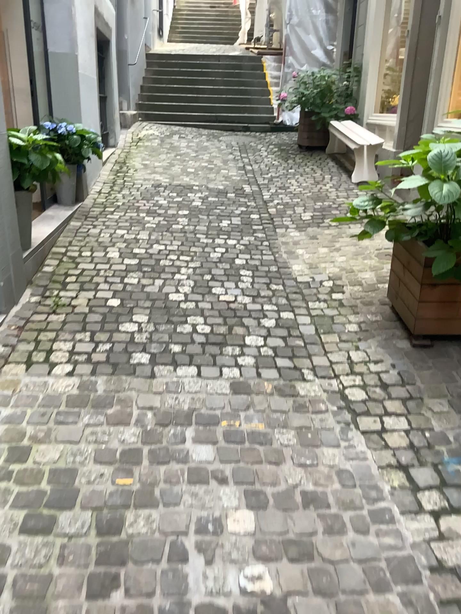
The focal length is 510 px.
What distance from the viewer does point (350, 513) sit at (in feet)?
5.77

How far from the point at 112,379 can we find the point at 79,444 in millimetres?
462

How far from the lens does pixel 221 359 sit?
2.60 metres

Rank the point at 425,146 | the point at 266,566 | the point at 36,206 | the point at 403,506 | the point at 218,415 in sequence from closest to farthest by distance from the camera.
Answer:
the point at 266,566 < the point at 403,506 < the point at 218,415 < the point at 425,146 < the point at 36,206

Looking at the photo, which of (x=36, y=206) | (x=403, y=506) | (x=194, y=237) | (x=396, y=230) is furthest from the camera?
(x=36, y=206)

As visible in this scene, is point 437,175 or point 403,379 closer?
point 437,175

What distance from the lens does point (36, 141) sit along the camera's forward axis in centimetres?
295

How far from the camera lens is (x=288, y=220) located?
4.68 m

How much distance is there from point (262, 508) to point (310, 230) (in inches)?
121

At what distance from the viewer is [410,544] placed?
1.66m

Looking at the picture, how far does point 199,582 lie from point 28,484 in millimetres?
685

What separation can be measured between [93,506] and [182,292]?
1754 millimetres

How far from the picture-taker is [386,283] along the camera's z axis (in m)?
3.12

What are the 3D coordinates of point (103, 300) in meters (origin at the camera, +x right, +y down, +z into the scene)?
(-0.77, 0.00, 3.10)

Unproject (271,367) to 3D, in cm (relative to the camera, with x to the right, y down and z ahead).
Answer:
(21, 34, 257)

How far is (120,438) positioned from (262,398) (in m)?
0.67

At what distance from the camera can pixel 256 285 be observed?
3.44 meters

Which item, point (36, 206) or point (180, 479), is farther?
point (36, 206)

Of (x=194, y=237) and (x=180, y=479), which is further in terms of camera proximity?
(x=194, y=237)

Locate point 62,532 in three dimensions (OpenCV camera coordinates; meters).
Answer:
(-0.52, 0.73, 1.59)

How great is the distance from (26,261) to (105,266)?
0.54 metres

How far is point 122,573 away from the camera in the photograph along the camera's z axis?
148 cm

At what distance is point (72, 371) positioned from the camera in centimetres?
240
